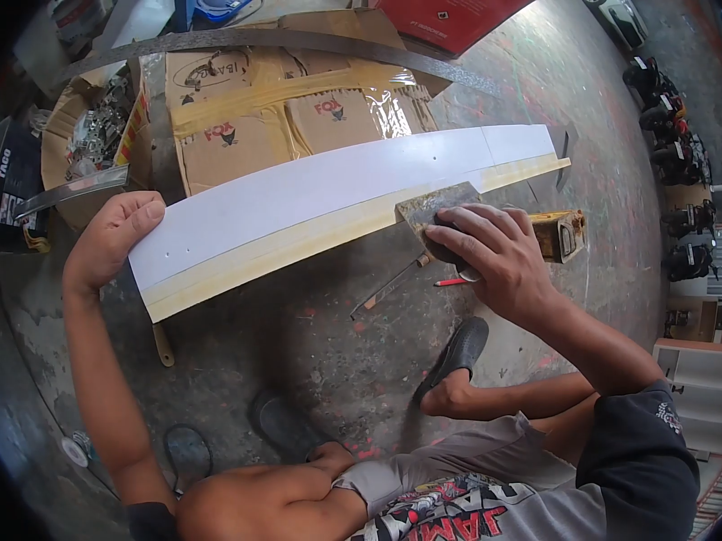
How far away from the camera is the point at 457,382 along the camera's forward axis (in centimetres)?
56.6

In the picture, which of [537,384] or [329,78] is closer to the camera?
[329,78]

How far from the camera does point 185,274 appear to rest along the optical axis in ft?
0.750

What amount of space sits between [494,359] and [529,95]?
108.2 cm

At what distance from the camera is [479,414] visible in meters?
0.468

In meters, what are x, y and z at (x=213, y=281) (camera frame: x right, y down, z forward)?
(-0.140, 0.011, 0.238)

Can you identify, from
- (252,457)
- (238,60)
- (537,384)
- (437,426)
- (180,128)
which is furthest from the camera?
(437,426)

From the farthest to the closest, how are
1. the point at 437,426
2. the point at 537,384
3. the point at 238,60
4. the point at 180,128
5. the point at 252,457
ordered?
the point at 437,426 → the point at 252,457 → the point at 537,384 → the point at 238,60 → the point at 180,128

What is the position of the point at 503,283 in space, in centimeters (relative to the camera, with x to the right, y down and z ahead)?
(13.8, 1.3, 24.5)

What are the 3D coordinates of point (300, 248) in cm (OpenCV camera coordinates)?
(-5.9, -2.1, 26.7)

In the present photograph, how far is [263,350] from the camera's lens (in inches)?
20.63

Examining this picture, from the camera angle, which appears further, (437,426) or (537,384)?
(437,426)

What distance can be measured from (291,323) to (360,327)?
15.0cm

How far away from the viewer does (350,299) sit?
592 millimetres

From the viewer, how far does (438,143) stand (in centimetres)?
32.5

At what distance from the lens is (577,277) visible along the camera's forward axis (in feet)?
3.162

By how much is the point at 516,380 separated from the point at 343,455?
67.6cm

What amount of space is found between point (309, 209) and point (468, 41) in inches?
20.67

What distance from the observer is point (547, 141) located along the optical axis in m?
0.421

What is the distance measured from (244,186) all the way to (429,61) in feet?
1.100

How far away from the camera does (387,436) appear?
623mm

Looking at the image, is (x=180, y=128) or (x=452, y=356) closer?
(x=180, y=128)

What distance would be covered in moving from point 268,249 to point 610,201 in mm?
1961
